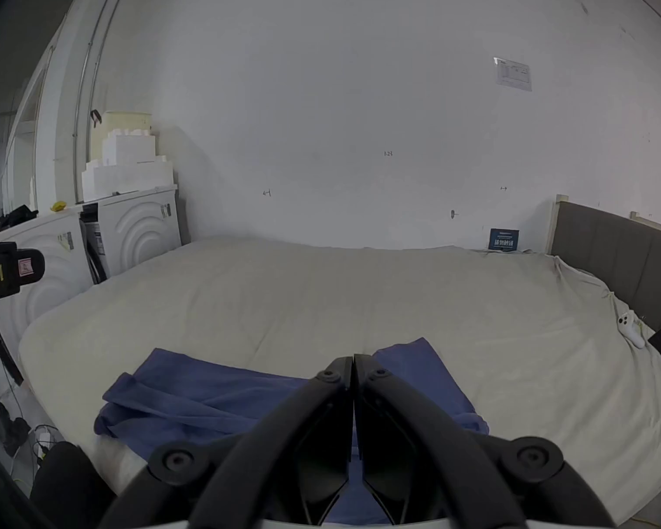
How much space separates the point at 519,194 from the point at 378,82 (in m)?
0.930

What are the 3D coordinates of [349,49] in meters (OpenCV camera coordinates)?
(0.063, -1.095, 0.947)

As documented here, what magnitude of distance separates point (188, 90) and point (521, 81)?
1985mm

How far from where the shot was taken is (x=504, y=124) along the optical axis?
89.8 centimetres

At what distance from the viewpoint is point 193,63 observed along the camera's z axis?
1.115 meters

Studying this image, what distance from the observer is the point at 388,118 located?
3.420ft

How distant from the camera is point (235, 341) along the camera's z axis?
21.00 inches

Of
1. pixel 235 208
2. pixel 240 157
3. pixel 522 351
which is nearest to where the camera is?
pixel 522 351

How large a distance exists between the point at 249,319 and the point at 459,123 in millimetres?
1222

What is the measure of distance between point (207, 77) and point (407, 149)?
4.286ft

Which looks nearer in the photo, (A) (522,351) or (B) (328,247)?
(A) (522,351)

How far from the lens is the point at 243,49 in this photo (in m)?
1.041

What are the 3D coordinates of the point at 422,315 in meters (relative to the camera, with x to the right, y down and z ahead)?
(0.238, 0.137, 0.614)

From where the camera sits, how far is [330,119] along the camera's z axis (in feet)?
3.618

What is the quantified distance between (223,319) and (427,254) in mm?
867

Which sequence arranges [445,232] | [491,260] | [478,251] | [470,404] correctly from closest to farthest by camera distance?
[470,404], [491,260], [478,251], [445,232]

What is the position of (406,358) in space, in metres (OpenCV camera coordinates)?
(0.149, 0.192, 0.464)

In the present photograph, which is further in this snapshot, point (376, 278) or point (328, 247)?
point (328, 247)

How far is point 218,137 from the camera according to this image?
1.258 m

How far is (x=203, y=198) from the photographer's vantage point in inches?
55.59

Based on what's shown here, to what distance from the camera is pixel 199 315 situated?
0.625m

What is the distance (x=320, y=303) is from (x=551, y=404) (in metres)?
0.612

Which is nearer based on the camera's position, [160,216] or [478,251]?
[478,251]
